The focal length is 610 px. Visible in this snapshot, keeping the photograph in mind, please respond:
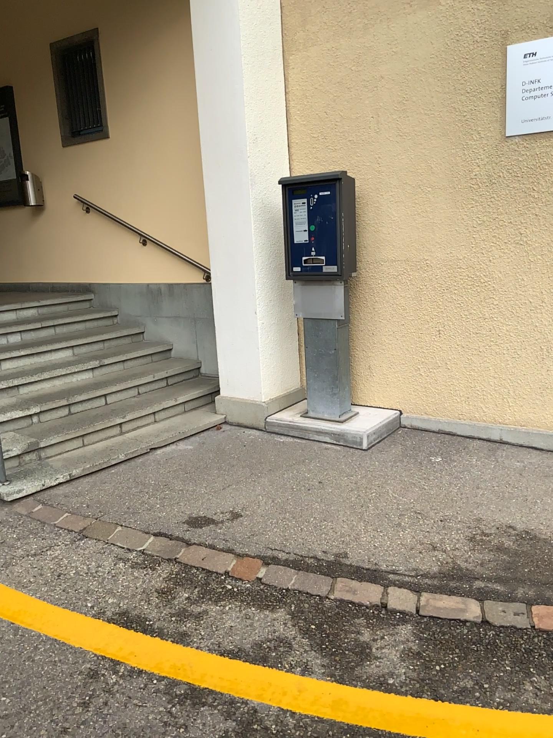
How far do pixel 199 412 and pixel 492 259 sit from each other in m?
2.35

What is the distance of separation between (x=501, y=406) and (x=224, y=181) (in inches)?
95.1

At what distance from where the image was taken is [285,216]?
4.22 m

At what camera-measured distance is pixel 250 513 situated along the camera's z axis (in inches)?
127

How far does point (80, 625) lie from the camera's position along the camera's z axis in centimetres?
238

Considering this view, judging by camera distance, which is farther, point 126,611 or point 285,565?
point 285,565

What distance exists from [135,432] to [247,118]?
7.45ft

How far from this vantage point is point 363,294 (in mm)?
4434

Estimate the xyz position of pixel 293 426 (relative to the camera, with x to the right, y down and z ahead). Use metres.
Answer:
(0.13, 0.47, 4.41)

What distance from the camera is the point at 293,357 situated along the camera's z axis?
4.80 meters

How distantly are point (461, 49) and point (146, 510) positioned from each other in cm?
328

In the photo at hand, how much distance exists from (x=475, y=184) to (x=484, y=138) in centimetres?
27

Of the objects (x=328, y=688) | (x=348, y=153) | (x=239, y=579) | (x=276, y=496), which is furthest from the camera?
(x=348, y=153)

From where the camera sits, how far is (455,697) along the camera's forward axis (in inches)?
78.1

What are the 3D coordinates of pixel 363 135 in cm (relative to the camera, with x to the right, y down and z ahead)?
(60, -153, 416)

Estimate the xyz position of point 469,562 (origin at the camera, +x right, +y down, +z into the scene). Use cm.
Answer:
(85, 88, 269)

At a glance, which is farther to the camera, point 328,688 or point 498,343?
point 498,343

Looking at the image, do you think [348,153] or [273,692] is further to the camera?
[348,153]

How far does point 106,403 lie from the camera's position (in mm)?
4500

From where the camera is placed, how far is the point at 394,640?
2258 mm

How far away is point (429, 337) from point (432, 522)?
1542 millimetres

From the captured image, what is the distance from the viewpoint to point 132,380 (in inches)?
191

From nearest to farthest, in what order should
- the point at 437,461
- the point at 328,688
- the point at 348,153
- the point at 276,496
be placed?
the point at 328,688 → the point at 276,496 → the point at 437,461 → the point at 348,153
